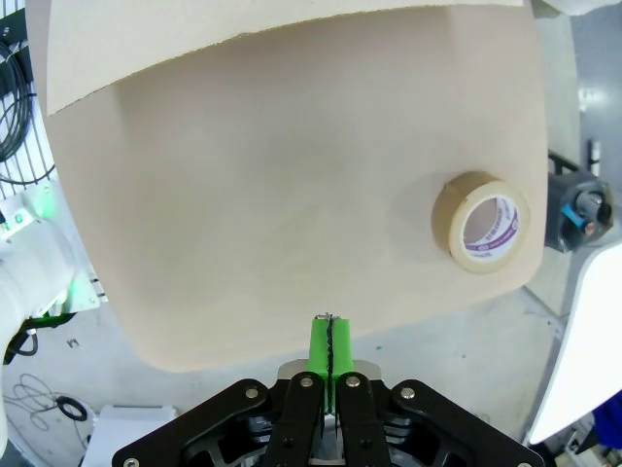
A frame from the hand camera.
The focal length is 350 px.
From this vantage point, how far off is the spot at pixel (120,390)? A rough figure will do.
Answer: About 1.57 metres.
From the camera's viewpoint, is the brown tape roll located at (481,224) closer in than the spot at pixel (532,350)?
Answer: Yes.
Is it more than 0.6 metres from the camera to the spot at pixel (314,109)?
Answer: No.
